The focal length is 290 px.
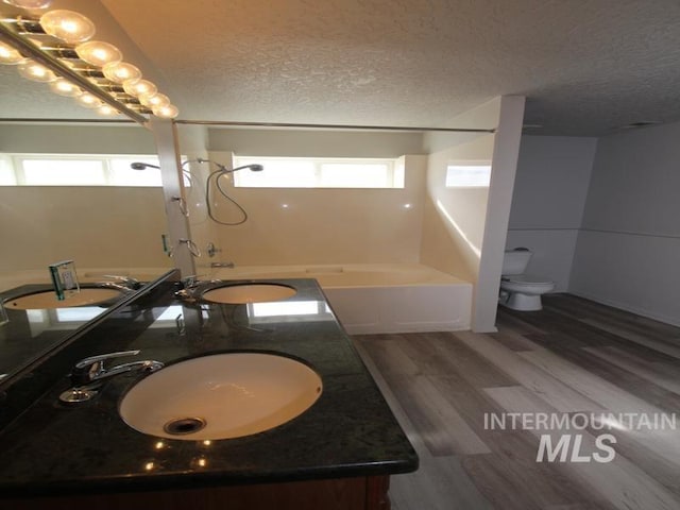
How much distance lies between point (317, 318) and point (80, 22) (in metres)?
1.23

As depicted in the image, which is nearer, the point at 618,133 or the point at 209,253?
the point at 209,253

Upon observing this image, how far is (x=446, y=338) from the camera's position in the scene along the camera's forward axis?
264 centimetres

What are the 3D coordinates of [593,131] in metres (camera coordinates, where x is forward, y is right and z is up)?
(3.34, 2.96, 1.45)

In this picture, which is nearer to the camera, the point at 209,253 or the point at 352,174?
the point at 209,253

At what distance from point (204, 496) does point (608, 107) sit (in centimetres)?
369

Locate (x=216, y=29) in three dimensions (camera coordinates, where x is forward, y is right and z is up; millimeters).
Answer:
(1361, -590, 1076)

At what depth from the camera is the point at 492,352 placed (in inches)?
94.0

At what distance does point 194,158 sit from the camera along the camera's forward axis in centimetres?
254

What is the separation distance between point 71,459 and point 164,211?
4.21ft

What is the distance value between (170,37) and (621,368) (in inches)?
142

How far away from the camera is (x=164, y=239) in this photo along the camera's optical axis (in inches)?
59.6

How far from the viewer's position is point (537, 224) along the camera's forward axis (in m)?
3.81

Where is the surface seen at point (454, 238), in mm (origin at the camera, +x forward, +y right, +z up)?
(2980, 1191, 172)

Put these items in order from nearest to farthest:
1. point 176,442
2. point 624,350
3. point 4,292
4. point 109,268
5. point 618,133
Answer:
point 176,442 < point 4,292 < point 109,268 < point 624,350 < point 618,133

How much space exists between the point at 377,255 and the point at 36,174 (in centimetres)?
316

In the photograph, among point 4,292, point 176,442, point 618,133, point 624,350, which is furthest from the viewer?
point 618,133

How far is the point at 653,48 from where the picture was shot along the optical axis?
151cm

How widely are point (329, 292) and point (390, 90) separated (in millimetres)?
1694

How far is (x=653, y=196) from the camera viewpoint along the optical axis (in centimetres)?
313

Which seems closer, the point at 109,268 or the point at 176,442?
the point at 176,442

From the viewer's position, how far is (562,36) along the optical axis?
4.65 ft

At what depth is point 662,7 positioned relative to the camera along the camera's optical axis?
3.92 ft
